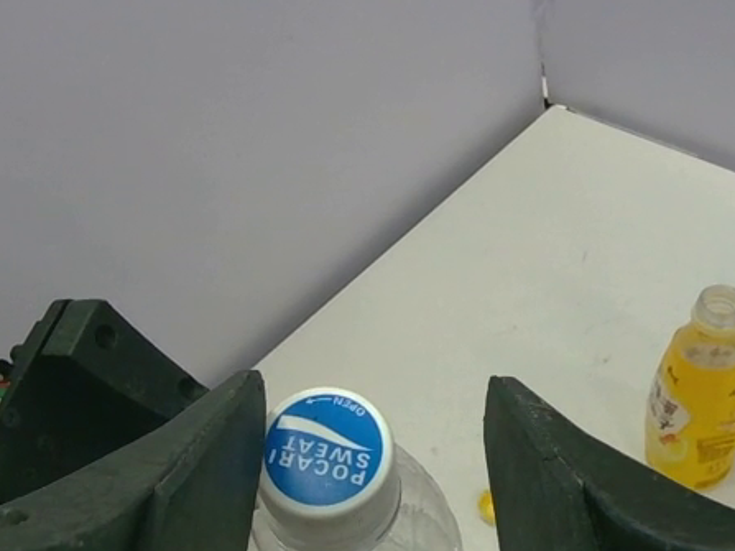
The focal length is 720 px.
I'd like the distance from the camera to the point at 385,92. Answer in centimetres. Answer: ~75.0 cm
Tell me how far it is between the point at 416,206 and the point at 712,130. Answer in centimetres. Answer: ~34.1 cm
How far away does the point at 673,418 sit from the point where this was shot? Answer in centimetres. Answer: ~49.7 cm
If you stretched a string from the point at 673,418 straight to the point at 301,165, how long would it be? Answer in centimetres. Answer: ~41.5 cm
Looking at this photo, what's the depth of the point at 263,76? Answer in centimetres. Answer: ~64.4 cm
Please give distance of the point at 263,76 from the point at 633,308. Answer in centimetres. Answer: ~41.6 cm
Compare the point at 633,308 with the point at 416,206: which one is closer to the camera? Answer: the point at 633,308
